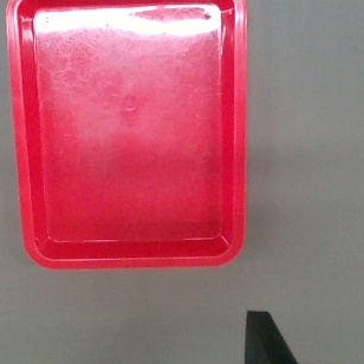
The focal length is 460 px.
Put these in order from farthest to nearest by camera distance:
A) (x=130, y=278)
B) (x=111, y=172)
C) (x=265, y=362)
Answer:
(x=130, y=278) → (x=111, y=172) → (x=265, y=362)

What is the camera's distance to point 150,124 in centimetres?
54.4

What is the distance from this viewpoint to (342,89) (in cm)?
55.1

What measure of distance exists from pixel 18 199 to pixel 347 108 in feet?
1.366

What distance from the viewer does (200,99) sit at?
1.775 feet

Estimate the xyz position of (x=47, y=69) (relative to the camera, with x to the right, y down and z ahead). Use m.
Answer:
(-0.158, -0.133, 0.521)

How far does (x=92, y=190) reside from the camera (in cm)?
55.9

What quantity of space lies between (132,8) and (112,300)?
36.4cm

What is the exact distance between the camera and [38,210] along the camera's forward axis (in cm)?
54.4

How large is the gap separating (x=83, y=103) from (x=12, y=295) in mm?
269

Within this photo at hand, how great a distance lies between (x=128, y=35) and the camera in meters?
0.518

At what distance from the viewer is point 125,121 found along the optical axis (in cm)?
54.1

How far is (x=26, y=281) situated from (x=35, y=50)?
29.3 centimetres

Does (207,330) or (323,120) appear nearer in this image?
(323,120)

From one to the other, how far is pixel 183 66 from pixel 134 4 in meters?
0.091

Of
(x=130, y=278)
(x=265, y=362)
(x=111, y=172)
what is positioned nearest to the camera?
(x=265, y=362)

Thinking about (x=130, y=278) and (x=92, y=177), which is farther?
(x=130, y=278)

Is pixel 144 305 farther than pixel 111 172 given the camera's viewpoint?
Yes

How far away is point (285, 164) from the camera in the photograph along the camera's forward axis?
22.37 inches

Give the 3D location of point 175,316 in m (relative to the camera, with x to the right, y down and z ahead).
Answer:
(-0.010, 0.174, 0.608)

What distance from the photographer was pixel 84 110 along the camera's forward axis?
0.535 m

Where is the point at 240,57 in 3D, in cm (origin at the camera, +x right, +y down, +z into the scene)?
(6.5, -13.9, 50.9)

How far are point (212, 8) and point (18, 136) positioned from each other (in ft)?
0.873
